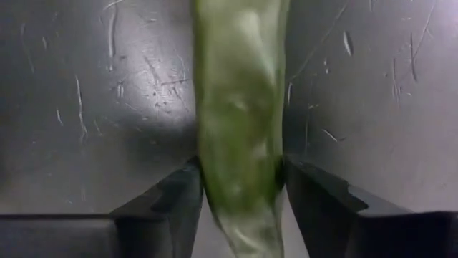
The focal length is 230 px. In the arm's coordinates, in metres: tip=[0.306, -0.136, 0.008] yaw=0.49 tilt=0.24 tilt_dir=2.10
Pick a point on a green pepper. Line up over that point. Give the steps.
Green pepper: at (239, 25)
Where the gripper would land: (250, 167)
Gap right in the picture ≈ -0.006 m
Gap up in the picture ≈ 0.060 m
Picture right, in the arm's axes = (cos(yaw), sin(yaw)) = (cos(0.49), sin(0.49)) = (0.882, 0.471)
Picture up, in the arm's axes = (-sin(yaw), cos(yaw)) = (-0.471, 0.882)
Move = gap right × picture right + gap up × picture up = -0.006 × (0.882, 0.471) + 0.060 × (-0.471, 0.882) = (-0.034, 0.050) m
Target = tip + move = (0.306, -0.136) + (-0.034, 0.050) = (0.272, -0.086) m
Length of the move = √((-0.034)² + 0.050²) = 0.060 m
Lined up already (within 0.02 m)? 0.060 ≥ 0.02, so no
